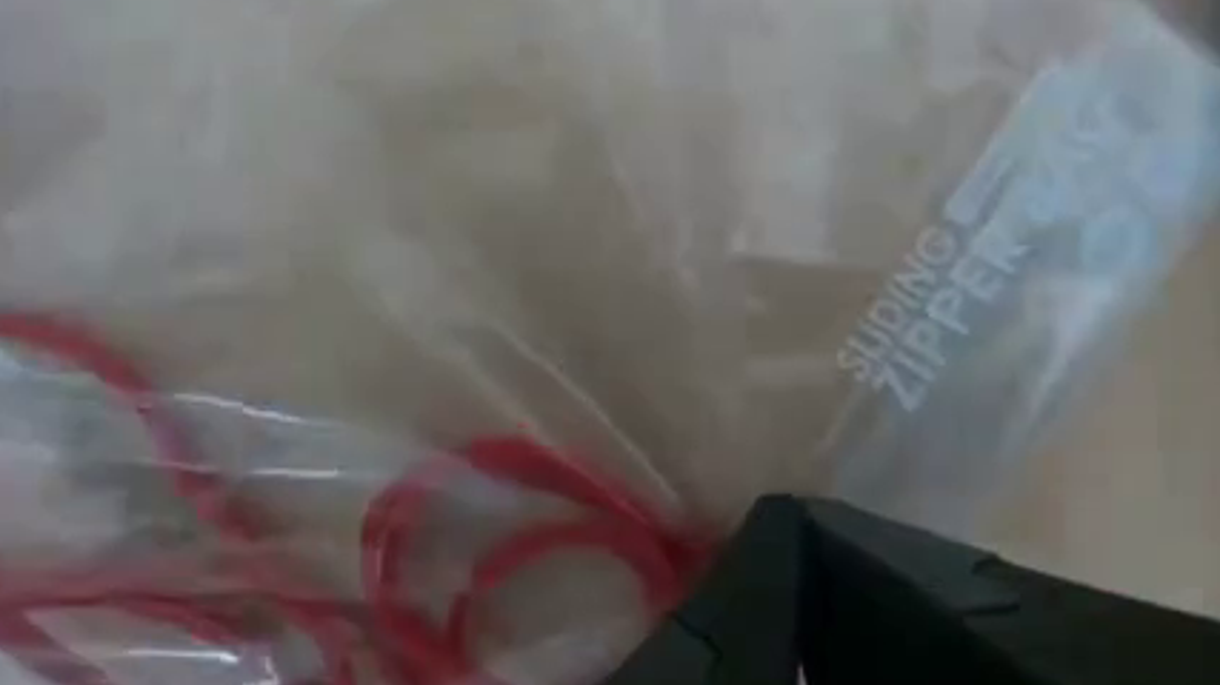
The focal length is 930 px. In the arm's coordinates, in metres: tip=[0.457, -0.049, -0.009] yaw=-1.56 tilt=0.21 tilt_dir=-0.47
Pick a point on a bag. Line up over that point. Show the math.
Bag: at (430, 215)
Spot straight below the gripper: (792, 531)
Error right in the picture ≈ -0.041 m
Error up in the picture ≈ 0.036 m
Picture right, in the arm's axes = (cos(yaw), sin(yaw)) = (cos(-1.56), sin(-1.56)) = (0.011, -1.000)
Picture up, in the arm's axes = (-sin(yaw), cos(yaw)) = (1.000, 0.011)
Move = error right * picture right + error up * picture up = -0.041 * (0.011, -1.000) + 0.036 * (1.000, 0.011) = (0.036, 0.041) m
Goal = tip + move = (0.457, -0.049) + (0.036, 0.041) = (0.493, -0.008) m
Distance to move = sqrt(0.036^2 + 0.041^2) = 0.055 m
Lined up to begin with (within 0.02 m)? 0.055 >= 0.02, so no
